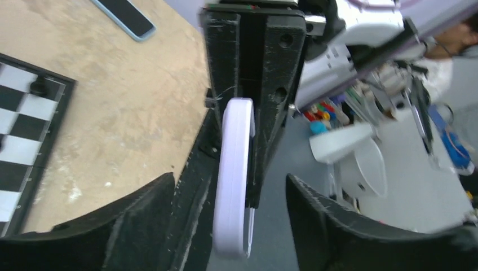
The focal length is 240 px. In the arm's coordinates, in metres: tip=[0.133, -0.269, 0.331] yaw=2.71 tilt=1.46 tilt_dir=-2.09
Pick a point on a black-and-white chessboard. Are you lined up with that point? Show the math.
Black-and-white chessboard: pixel (32, 113)
Where the gripper would land if lowered vertically: (103, 247)
Error right in the image ≈ -0.149 m
Error up in the image ≈ 0.160 m
Image right, in the arm's axes = (cos(yaw), sin(yaw)) = (cos(2.71), sin(2.71)) = (-0.908, 0.418)
Image up, in the arm's axes = (-sin(yaw), cos(yaw)) = (-0.418, -0.908)
Move = error right · image right + error up · image up = -0.149 · (-0.908, 0.418) + 0.160 · (-0.418, -0.908) = (0.068, -0.208) m
Target = tip + move = (0.133, -0.269) + (0.068, -0.208) = (0.201, -0.477) m
Distance to move = √(0.068² + (-0.208)²) = 0.219 m
Lined up (within 0.02 m)? 0.219 ≥ 0.02, so no
